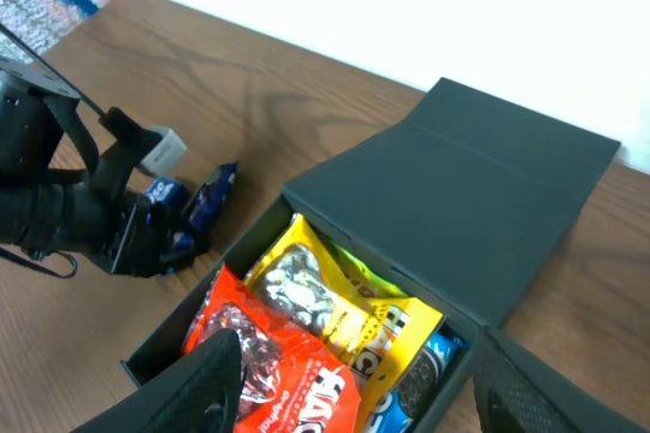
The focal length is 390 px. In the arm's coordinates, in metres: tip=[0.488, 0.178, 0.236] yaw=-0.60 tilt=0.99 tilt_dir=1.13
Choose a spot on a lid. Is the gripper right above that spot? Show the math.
Lid: pixel (455, 194)
Going straight down, the gripper lands at: (421, 418)
Error right in the image: about 0.044 m
Error up in the image: about 0.175 m
Image right, in the arm's axes = (cos(yaw), sin(yaw)) = (cos(-0.60), sin(-0.60)) = (0.825, -0.565)
Image up, in the arm's axes = (-sin(yaw), cos(yaw)) = (0.565, 0.825)
Move = error right * image right + error up * image up = 0.044 * (0.825, -0.565) + 0.175 * (0.565, 0.825) = (0.135, 0.120) m
New position = tip + move = (0.488, 0.178) + (0.135, 0.120) = (0.623, 0.298) m
Length of the move = sqrt(0.135^2 + 0.120^2) = 0.181 m
Lined up (within 0.02 m)? 0.181 >= 0.02, so no
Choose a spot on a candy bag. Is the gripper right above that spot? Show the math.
Candy bag: pixel (300, 397)
Going straight down, the gripper lands at: (421, 418)
Error right in the image: about -0.074 m
Error up in the image: about 0.010 m
Image right, in the arm's axes = (cos(yaw), sin(yaw)) = (cos(-0.60), sin(-0.60)) = (0.825, -0.565)
Image up, in the arm's axes = (-sin(yaw), cos(yaw)) = (0.565, 0.825)
Move = error right * image right + error up * image up = -0.074 * (0.825, -0.565) + 0.010 * (0.565, 0.825) = (-0.055, 0.050) m
New position = tip + move = (0.488, 0.178) + (-0.055, 0.050) = (0.433, 0.228) m
Length of the move = sqrt((-0.055)^2 + 0.050^2) = 0.074 m
Lined up (within 0.02 m)? 0.074 >= 0.02, so no
